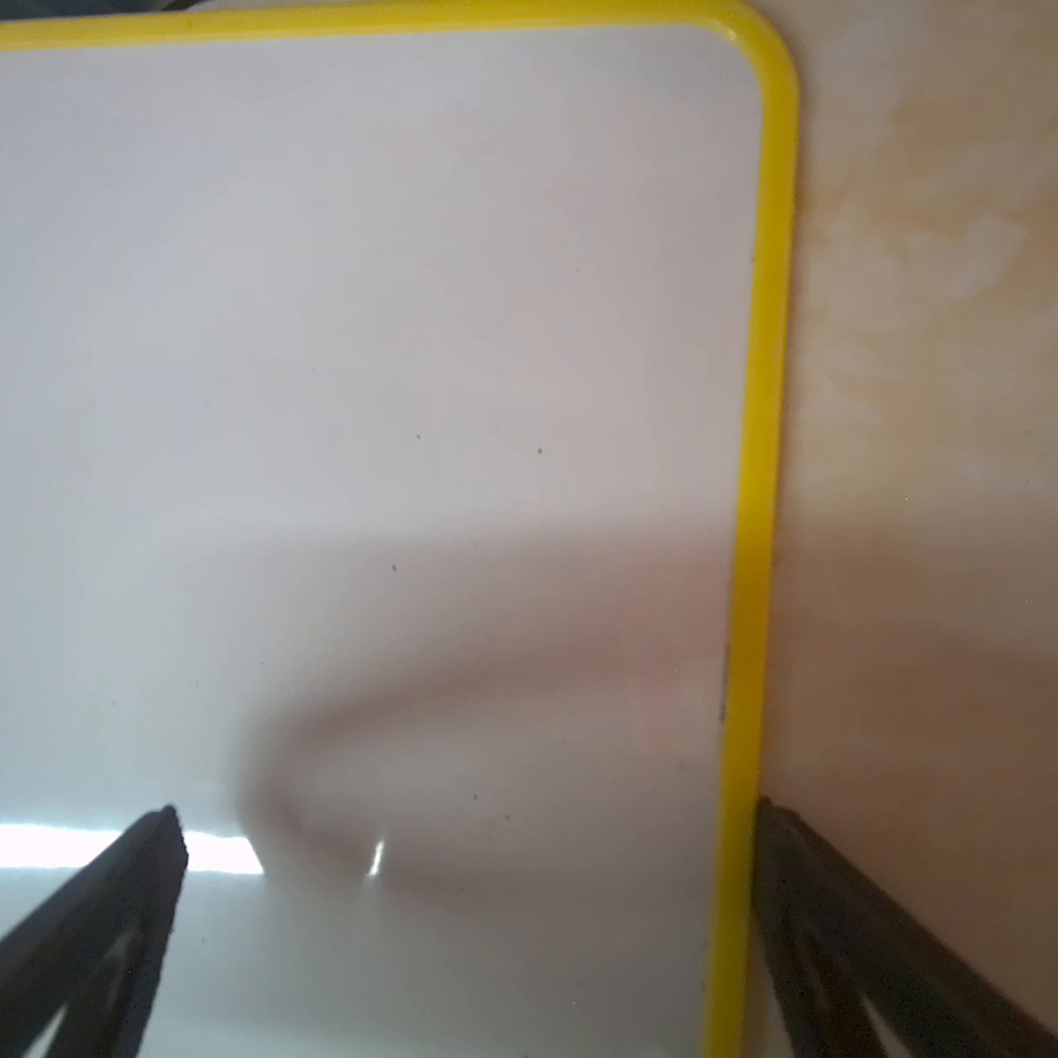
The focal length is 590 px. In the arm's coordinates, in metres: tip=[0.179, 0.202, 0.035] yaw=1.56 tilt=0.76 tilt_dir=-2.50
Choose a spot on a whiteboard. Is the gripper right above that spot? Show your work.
Whiteboard: pixel (181, 391)
Where the gripper would land: (495, 827)
Gap right in the picture ≈ -0.054 m
Gap up in the picture ≈ 0.075 m
Picture right, in the arm's axes = (cos(yaw), sin(yaw)) = (cos(1.56), sin(1.56)) = (0.011, 1.000)
Picture up, in the arm's axes = (-sin(yaw), cos(yaw)) = (-1.000, 0.011)
Move = gap right * picture right + gap up * picture up = -0.054 * (0.011, 1.000) + 0.075 * (-1.000, 0.011) = (-0.076, -0.053) m
Goal = tip + move = (0.179, 0.202) + (-0.076, -0.053) = (0.103, 0.149) m
Distance to move = sqrt((-0.076)^2 + (-0.053)^2) = 0.093 m
Lined up (within 0.02 m)? 0.093 >= 0.02, so no
